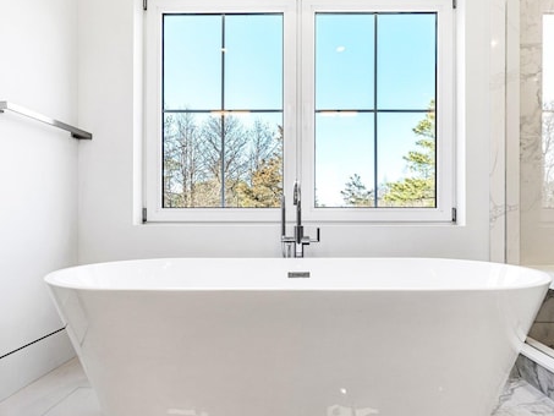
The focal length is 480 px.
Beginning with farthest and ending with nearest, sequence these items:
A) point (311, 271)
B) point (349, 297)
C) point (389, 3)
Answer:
point (389, 3)
point (311, 271)
point (349, 297)

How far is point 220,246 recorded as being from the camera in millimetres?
2316

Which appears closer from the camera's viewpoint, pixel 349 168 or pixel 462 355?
pixel 462 355

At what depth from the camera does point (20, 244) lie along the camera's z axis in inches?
76.1

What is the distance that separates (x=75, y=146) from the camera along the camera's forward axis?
2.35 meters

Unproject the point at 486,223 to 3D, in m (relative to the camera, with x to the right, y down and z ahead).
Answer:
(0.99, 0.07, 2.24)

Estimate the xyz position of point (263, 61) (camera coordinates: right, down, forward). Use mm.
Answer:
(-68, -753, 2492)

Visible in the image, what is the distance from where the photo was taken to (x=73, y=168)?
91.8 inches

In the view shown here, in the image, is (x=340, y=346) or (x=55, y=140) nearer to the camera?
(x=340, y=346)

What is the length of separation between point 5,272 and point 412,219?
181cm

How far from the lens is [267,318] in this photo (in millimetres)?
1200

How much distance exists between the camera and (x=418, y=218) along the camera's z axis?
240 cm

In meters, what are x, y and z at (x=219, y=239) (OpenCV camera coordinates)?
(-0.27, 0.15, 2.32)

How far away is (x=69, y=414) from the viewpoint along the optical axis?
1.69m

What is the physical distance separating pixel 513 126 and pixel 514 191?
0.95ft

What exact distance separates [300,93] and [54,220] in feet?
4.28

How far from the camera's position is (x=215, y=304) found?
1189 mm

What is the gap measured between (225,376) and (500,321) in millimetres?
729

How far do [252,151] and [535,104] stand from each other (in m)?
1.33

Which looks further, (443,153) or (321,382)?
(443,153)

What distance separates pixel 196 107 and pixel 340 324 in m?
1.66

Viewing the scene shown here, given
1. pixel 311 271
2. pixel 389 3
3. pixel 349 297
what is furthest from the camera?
pixel 389 3

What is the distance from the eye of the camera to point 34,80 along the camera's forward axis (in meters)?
2.05
